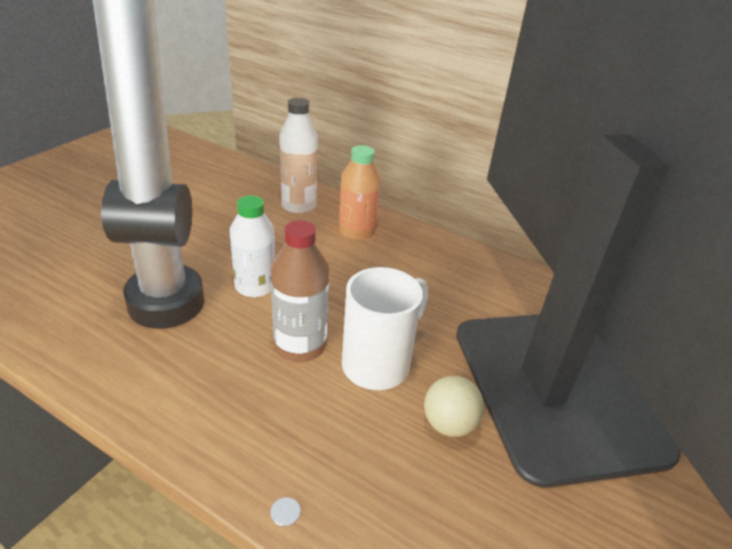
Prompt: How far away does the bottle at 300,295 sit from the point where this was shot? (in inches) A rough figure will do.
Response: 22 in

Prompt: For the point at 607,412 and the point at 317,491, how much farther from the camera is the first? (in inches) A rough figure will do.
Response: 3 in

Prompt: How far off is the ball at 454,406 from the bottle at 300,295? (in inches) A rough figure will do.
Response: 7 in

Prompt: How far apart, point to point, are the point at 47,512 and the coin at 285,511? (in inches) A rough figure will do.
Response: 43 in

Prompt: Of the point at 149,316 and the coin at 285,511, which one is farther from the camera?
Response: the point at 149,316

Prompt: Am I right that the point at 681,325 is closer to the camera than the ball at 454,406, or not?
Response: yes

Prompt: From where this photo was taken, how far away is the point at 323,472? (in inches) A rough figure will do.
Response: 20 in

